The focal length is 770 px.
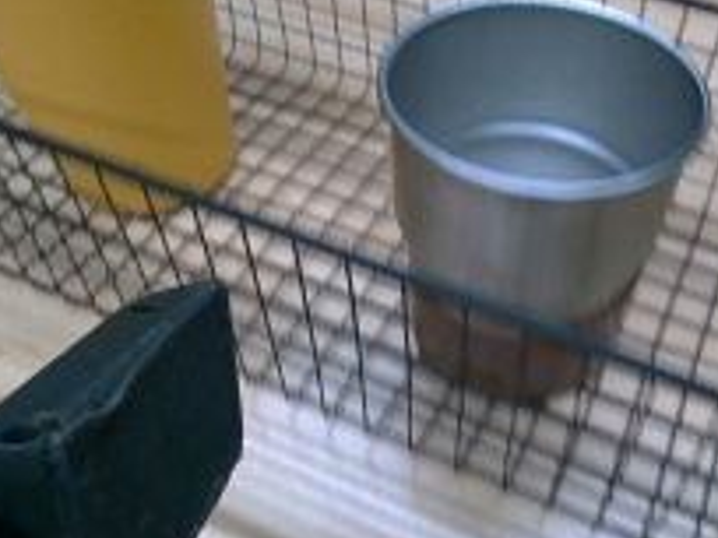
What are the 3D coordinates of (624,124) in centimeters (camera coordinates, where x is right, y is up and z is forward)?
(7.6, 4.1, 21.0)

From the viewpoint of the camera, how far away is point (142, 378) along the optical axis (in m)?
0.076

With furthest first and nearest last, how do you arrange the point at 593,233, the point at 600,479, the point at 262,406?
the point at 262,406 → the point at 600,479 → the point at 593,233

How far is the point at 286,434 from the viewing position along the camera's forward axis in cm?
21.9

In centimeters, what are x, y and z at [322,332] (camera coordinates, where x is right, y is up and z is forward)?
(-1.0, -2.0, 24.2)

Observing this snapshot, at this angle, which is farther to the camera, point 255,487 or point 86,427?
point 255,487

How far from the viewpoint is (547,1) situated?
0.203m

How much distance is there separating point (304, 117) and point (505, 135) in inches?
4.12

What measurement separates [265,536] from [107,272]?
0.361 ft

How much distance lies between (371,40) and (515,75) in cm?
14.5

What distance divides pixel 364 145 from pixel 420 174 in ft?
0.444

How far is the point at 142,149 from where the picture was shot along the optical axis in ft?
0.842

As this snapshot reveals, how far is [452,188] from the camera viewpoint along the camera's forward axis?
163 millimetres

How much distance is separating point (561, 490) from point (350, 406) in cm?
6.5

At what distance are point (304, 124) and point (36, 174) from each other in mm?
97

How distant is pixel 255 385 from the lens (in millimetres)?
231

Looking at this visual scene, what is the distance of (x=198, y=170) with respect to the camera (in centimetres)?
27.5

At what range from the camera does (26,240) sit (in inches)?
10.99

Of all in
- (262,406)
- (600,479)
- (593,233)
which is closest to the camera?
(593,233)

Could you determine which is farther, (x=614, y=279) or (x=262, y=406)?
(x=262, y=406)

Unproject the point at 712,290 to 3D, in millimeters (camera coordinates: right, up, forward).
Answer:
(118, -7, 240)

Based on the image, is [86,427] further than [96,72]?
No

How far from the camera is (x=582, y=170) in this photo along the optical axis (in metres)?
0.229
